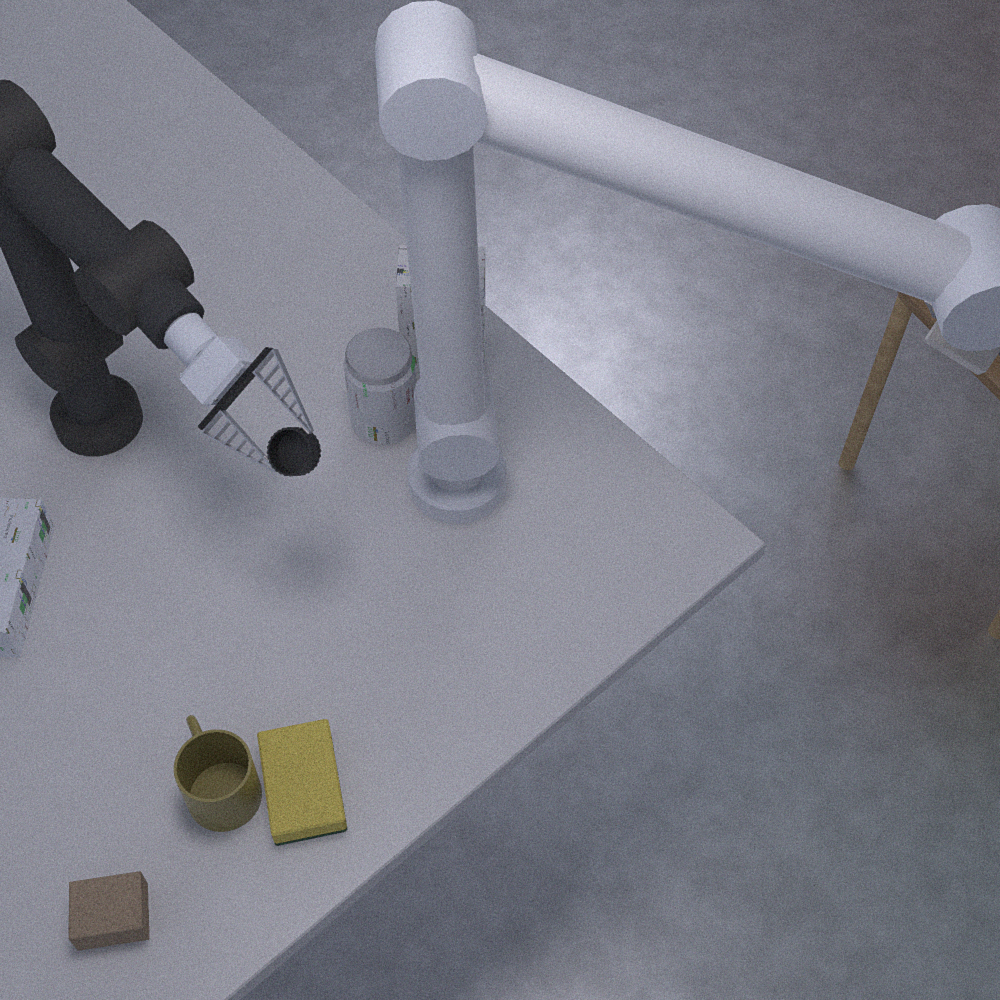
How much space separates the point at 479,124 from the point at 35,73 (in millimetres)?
1139

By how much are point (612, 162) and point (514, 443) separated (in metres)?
0.57

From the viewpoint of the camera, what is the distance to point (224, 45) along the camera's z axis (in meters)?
3.07

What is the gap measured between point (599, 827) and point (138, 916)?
913mm

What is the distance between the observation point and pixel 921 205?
9.295 ft

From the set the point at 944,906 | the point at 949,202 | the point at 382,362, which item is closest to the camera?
the point at 382,362

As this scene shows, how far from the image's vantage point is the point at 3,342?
70.35 inches

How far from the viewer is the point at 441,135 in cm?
117.3

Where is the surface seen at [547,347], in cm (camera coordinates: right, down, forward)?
(8.6, -27.6, 262.7)

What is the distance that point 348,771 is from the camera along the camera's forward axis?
4.858ft

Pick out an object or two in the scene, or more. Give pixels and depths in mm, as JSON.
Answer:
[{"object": "cap", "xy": [293, 451], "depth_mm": 1380}, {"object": "mug", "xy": [216, 776], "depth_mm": 1472}]

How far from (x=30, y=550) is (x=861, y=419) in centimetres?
137.1

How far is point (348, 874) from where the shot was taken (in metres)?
1.42

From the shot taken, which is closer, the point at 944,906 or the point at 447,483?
the point at 447,483

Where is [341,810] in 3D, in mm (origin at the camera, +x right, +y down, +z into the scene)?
(-156, 305, 1426)

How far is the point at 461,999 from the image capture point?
198.9 cm

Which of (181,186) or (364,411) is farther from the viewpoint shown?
(181,186)

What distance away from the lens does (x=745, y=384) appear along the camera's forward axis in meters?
2.58
